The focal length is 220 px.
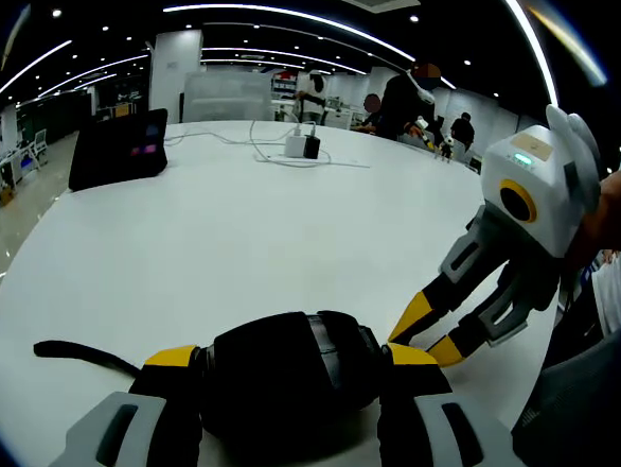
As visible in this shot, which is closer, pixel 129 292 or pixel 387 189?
pixel 129 292

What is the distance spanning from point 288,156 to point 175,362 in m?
0.49

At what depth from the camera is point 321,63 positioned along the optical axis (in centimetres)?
507.9

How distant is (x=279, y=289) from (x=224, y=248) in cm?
7.5

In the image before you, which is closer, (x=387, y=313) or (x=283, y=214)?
(x=387, y=313)

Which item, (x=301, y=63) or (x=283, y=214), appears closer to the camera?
(x=283, y=214)

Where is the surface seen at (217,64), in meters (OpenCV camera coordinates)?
(-2.400, -4.628, 4.399)

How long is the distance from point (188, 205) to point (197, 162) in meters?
0.18

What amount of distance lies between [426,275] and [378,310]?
0.10 meters

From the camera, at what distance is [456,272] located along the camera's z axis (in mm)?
137

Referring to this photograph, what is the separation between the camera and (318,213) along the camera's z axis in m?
0.32

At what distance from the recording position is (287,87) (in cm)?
497.8

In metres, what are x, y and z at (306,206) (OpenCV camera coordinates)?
(-0.005, -0.039, 0.326)

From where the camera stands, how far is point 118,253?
17.7 cm

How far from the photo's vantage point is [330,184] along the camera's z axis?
1.359 ft

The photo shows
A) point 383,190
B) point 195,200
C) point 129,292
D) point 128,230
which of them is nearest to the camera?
point 129,292

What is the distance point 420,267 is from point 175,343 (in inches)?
10.84

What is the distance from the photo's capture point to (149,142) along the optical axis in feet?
1.05

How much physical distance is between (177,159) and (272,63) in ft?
21.13

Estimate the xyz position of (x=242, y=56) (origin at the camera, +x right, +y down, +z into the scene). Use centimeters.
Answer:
(-176.1, -486.2, 450.8)

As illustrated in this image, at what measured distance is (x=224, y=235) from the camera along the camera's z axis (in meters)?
0.24

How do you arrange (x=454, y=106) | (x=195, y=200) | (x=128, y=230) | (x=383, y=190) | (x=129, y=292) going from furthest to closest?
1. (x=454, y=106)
2. (x=383, y=190)
3. (x=195, y=200)
4. (x=128, y=230)
5. (x=129, y=292)

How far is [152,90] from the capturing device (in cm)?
297.7
